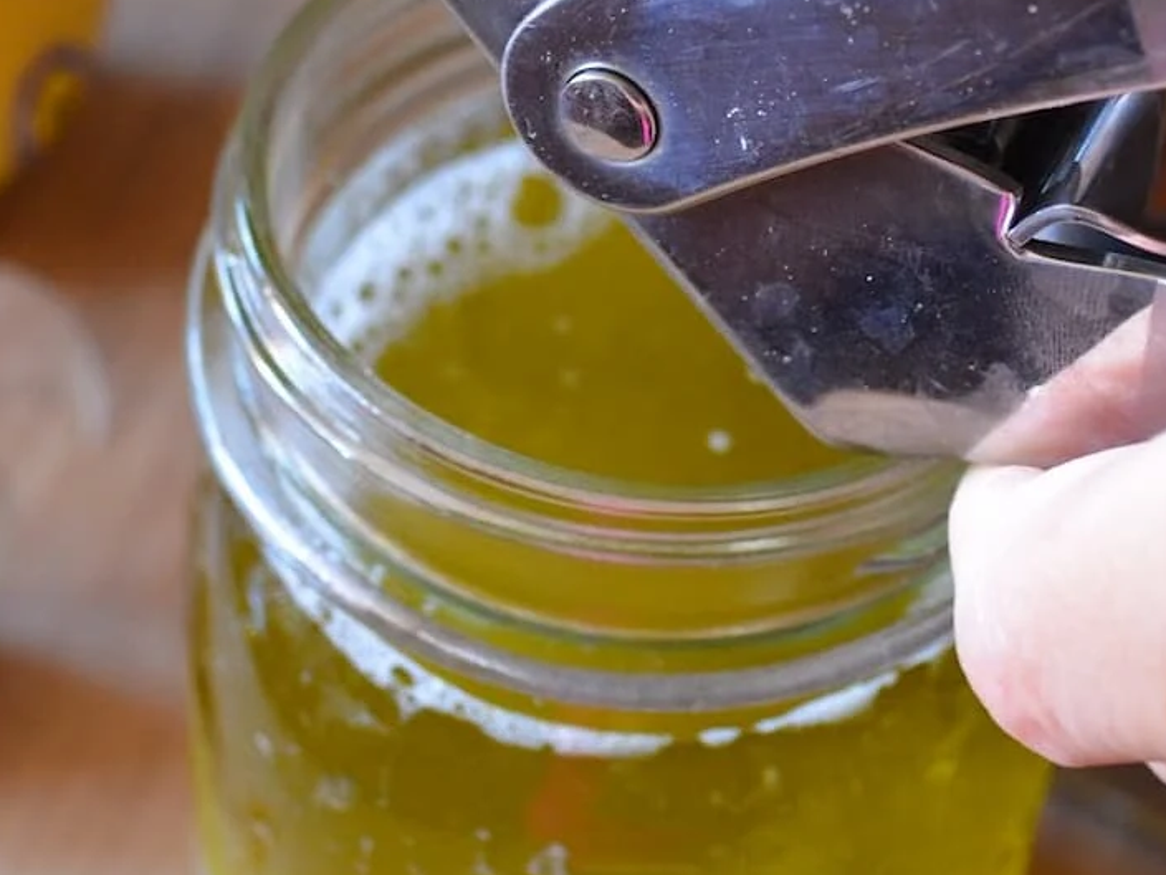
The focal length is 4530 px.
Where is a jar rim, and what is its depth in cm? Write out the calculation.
Location: (472, 447)
Edge pixels: (238, 129), (892, 536)
Size in the image = √((892 − 238)² + (536 − 129)²) = 770 px
Physical size ≈ 6.5 cm
Depth = focal length × physical size ÷ size in the image = 4530 × 6.5 ÷ 770 = 38.2 cm
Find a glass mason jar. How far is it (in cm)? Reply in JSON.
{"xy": [563, 769], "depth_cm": 39.7}
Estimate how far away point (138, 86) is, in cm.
53.5
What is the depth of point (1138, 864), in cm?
46.5
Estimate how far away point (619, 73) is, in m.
0.356
